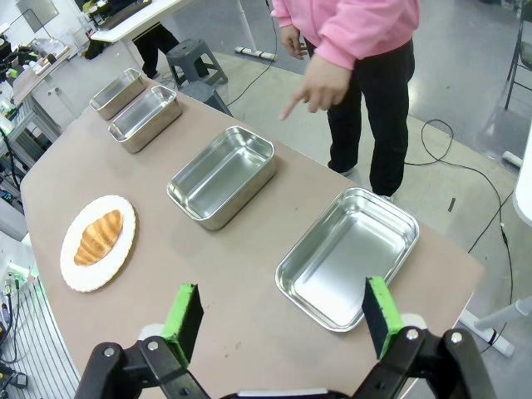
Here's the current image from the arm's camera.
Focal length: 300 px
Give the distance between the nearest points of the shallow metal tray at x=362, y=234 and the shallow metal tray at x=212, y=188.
Approximately 12.7 centimeters

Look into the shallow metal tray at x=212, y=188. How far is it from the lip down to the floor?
Approximately 5.3 centimeters

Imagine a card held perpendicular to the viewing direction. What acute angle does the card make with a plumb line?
Approximately 55 degrees

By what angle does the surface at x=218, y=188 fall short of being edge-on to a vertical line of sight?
Approximately 89 degrees

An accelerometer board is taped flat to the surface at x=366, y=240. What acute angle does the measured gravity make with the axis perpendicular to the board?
Approximately 1 degree

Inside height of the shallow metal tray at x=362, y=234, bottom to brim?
Approximately 5.2 centimeters

